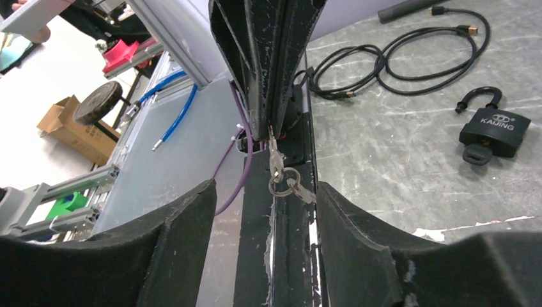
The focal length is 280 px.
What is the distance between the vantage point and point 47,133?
7.527 ft

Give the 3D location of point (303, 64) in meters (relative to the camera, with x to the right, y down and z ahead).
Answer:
(0.061, -0.194, 0.618)

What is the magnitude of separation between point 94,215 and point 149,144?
0.204 meters

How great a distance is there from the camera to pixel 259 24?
0.124 m

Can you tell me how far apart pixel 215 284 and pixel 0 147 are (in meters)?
2.560

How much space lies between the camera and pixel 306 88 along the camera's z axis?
1.836 ft

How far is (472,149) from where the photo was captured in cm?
32.0

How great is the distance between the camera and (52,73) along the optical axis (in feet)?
8.104

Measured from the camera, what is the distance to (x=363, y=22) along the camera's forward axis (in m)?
0.616

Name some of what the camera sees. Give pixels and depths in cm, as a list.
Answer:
- key [273,153]: 15.5 cm
- padlock [495,131]: 31.2 cm

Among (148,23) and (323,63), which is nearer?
(323,63)

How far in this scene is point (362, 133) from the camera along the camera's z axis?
430 mm

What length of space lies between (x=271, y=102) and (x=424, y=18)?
0.532 meters

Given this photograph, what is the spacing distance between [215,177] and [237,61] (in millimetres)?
374

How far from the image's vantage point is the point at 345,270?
8.3 cm

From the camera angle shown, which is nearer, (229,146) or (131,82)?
(229,146)

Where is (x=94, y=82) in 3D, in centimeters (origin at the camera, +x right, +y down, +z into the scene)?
(-183.2, -69.9, 276.9)
